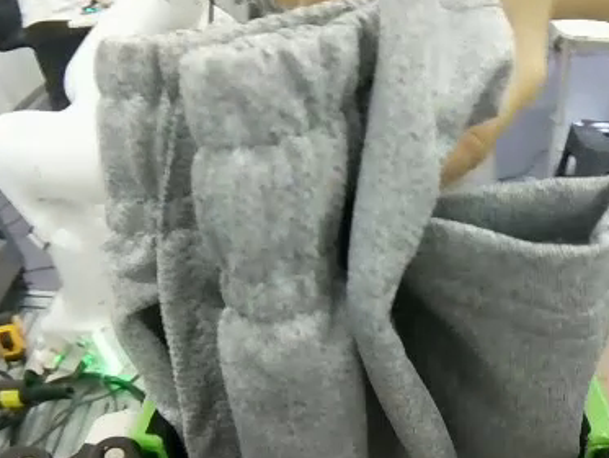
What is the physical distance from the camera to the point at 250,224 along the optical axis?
0.255 feet

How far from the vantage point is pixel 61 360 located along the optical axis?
2.650 feet

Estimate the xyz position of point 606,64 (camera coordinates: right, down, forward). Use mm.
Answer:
(1961, -1062, 3394)

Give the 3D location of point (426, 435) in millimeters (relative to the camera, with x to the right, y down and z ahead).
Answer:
(20, 35, 93)

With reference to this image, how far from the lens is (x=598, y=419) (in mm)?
94

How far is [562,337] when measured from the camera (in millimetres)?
86

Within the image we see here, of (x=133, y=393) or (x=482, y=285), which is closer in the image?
(x=482, y=285)

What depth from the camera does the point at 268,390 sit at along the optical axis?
86 mm

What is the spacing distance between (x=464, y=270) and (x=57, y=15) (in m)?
2.898

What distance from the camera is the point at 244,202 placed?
3.00 inches

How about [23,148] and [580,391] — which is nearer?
[580,391]

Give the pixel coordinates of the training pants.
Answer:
[332, 265]

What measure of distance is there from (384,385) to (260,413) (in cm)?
1.9

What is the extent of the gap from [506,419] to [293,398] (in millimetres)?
40

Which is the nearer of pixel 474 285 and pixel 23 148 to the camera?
pixel 474 285

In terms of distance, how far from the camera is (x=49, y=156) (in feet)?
2.115

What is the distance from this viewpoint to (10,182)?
2.338 feet

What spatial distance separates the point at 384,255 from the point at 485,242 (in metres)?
0.018
